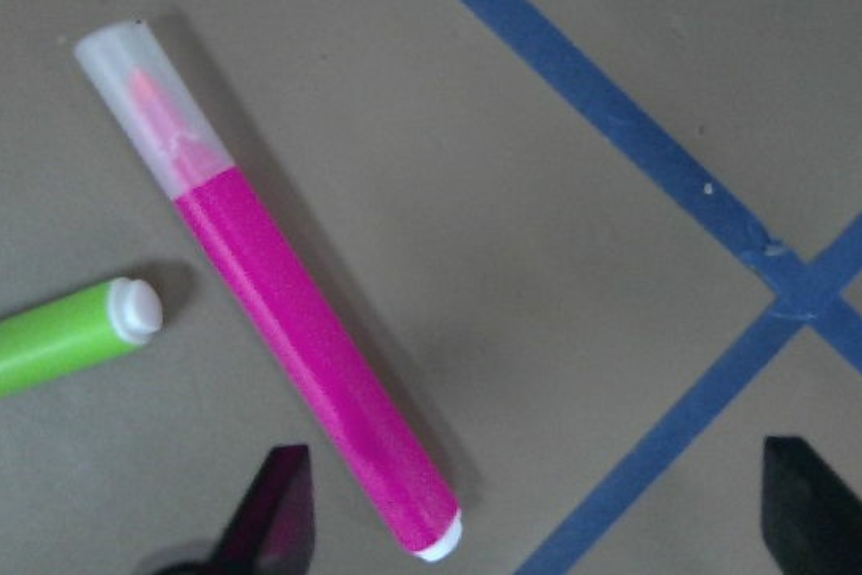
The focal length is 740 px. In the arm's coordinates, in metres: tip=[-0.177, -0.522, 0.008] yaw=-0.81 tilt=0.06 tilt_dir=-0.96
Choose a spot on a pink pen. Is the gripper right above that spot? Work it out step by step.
Pink pen: at (120, 56)
Spot straight below the gripper: (526, 441)
Gap right in the picture ≈ -0.079 m
Gap up in the picture ≈ 0.088 m
Picture right, in the arm's axes = (cos(yaw), sin(yaw)) = (cos(-0.81), sin(-0.81)) = (0.689, -0.724)
Picture up, in the arm's axes = (-sin(yaw), cos(yaw)) = (0.724, 0.689)
Move = gap right × picture right + gap up × picture up = -0.079 × (0.689, -0.724) + 0.088 × (0.724, 0.689) = (0.009, 0.118) m
Goal = tip + move = (-0.177, -0.522) + (0.009, 0.118) = (-0.168, -0.404) m
Distance to move = √(0.009² + 0.118²) = 0.118 m
Lined up (within 0.02 m)? 0.118 ≥ 0.02, so no
